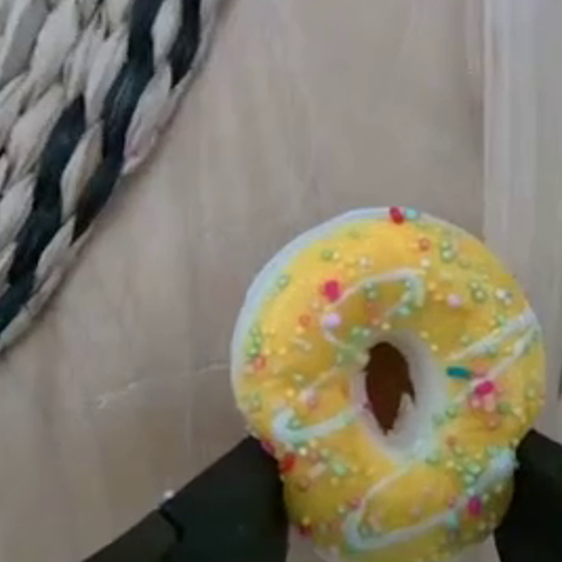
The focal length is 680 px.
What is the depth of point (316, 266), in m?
0.089
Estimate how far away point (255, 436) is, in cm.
9.1
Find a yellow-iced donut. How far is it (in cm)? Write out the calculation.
Location: (386, 283)
Edge pixels: (323, 223), (470, 542)
Apparent size = √((470 - 323)² + (542 - 223)²) = 351 px
Physical size ≈ 4.6 cm
Depth = focal length · physical size / apparent size = 680 · 4.6 / 351 = 8.9 cm
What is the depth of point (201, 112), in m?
0.105
